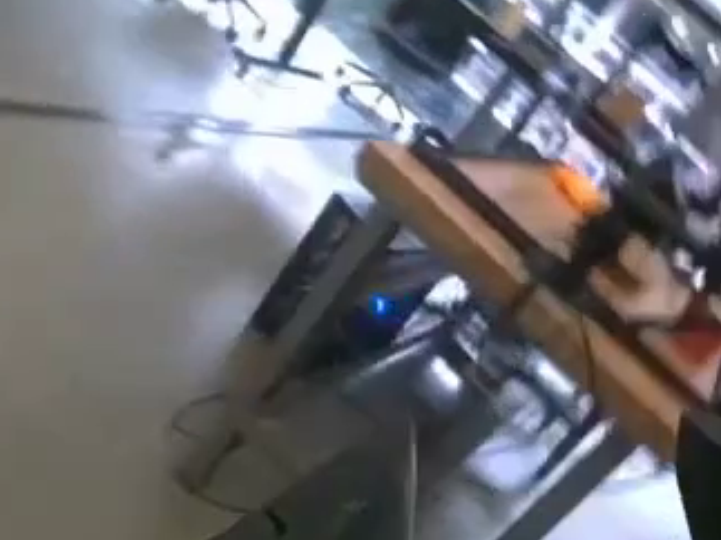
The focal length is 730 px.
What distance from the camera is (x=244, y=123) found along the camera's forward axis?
10.900 ft

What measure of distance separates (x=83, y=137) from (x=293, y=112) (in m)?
1.41

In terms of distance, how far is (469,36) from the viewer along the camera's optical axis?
134.46 inches

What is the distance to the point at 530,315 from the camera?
111.7 cm

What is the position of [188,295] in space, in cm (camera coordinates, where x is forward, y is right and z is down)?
(214.2, -47.2, 7.6)

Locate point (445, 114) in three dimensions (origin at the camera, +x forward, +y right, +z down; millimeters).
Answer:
(4125, 492, -873)

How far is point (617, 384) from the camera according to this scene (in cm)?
102.1

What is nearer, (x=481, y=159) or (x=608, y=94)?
(x=481, y=159)

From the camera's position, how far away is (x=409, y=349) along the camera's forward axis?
234.8 centimetres

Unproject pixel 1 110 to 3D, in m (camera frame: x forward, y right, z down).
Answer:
(2.366, -1.048, -0.468)

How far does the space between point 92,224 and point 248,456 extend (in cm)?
87.5

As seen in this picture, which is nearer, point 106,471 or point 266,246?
point 106,471

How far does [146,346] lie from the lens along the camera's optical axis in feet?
6.18

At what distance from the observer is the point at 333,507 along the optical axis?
0.07 m

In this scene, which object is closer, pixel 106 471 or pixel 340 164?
pixel 106 471

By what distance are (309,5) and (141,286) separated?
262.9cm

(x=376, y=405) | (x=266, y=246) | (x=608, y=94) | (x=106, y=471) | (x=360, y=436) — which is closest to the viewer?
(x=106, y=471)

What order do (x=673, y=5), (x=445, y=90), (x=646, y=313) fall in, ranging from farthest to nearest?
(x=445, y=90) → (x=673, y=5) → (x=646, y=313)

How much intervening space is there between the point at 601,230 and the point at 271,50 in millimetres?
3340

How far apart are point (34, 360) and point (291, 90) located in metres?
2.64

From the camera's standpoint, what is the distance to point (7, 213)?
2.01m

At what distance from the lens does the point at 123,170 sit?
8.127 feet

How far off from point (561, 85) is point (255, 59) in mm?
1698
